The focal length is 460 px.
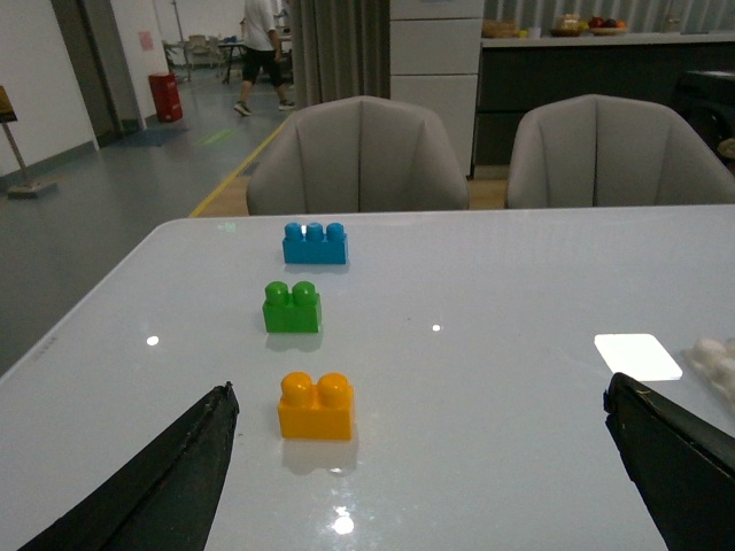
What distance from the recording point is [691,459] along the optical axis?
0.08 meters

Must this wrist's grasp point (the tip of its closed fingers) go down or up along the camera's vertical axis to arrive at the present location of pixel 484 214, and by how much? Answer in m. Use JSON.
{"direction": "up", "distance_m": 0.153}

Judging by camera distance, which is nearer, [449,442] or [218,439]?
[218,439]

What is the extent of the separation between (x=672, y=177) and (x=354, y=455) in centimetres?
96.1

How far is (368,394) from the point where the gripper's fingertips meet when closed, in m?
0.37

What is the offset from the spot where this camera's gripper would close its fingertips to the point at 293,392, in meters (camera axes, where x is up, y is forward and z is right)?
(-0.072, 0.288, -0.072)

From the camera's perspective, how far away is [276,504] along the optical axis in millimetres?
360

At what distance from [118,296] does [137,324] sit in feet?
0.30

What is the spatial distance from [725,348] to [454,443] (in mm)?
322

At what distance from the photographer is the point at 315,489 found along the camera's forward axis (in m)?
0.37

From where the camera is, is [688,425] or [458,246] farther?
[458,246]

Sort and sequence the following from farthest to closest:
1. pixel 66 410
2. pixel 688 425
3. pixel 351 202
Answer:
pixel 351 202, pixel 66 410, pixel 688 425

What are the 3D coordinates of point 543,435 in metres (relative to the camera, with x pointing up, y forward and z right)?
(-0.138, 0.410, 0.159)

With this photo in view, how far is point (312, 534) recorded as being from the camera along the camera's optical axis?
13.33 inches

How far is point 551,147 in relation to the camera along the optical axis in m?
0.99

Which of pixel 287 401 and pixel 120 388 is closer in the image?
pixel 287 401

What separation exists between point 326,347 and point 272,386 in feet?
0.27

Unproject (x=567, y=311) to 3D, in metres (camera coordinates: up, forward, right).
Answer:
(-0.037, 0.579, 0.254)

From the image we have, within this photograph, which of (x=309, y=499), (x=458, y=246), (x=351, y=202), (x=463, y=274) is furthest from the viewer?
(x=351, y=202)

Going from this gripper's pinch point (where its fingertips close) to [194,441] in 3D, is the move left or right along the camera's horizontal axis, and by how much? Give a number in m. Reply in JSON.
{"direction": "left", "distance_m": 0.039}

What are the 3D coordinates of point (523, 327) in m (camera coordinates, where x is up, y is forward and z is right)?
(-0.055, 0.553, 0.188)

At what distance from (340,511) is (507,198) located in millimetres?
786

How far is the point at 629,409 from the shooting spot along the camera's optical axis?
91 millimetres

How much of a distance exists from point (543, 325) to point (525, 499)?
0.25m

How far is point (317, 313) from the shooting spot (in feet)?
1.78

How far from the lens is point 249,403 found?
0.46 meters

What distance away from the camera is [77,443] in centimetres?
42.3
